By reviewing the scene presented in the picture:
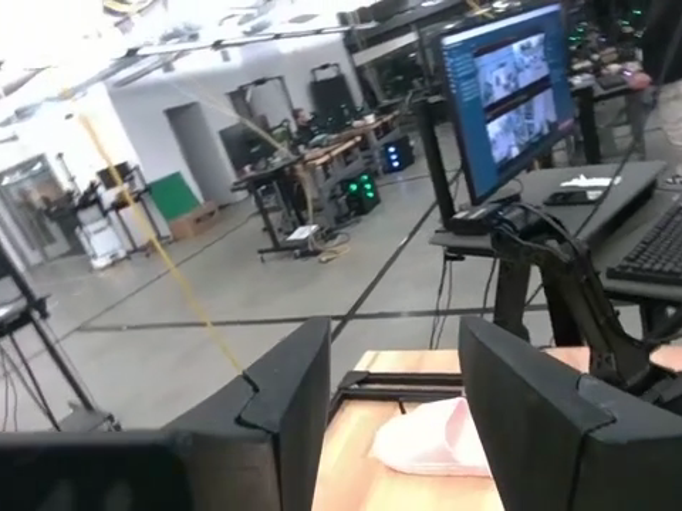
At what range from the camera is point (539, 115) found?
1316 mm

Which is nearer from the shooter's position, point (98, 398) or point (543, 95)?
point (543, 95)

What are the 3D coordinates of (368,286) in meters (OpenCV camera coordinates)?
(0.224, 0.243, 3.653)

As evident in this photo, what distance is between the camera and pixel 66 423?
288.5 cm

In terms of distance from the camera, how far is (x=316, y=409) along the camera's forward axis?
0.08 metres

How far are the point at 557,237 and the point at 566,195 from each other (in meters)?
0.71

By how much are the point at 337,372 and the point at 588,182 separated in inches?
71.77

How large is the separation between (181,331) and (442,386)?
3482 mm

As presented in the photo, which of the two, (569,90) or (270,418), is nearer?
(270,418)

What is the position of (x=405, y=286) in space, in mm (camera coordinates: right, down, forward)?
(488, 230, 3436)

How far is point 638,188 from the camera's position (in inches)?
46.42

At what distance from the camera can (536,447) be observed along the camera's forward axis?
0.229 ft

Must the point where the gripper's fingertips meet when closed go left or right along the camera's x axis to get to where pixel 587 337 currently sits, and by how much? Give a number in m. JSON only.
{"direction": "right", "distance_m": 0.321}

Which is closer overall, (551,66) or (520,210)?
(520,210)

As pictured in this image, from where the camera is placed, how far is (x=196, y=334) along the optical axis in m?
3.88

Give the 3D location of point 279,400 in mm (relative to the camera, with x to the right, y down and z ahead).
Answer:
(-9, 21, 66)

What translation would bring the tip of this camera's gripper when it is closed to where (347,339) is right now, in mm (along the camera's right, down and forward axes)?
(31, 535, 2909)

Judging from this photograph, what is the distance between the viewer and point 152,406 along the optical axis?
119.23 inches

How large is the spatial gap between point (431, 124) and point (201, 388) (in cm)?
246.2

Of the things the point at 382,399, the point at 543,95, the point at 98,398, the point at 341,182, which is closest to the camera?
the point at 382,399

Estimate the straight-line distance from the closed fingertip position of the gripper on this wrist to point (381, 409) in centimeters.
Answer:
93.7

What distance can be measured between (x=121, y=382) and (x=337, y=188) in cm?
282.7

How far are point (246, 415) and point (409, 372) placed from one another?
41.41 inches

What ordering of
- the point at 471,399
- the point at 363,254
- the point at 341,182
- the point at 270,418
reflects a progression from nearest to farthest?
the point at 270,418, the point at 471,399, the point at 363,254, the point at 341,182

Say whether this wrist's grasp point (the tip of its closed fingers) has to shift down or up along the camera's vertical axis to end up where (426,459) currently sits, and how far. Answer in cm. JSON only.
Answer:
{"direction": "down", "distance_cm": 24.1}

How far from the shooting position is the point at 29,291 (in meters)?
2.47

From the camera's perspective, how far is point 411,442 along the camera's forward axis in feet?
1.97
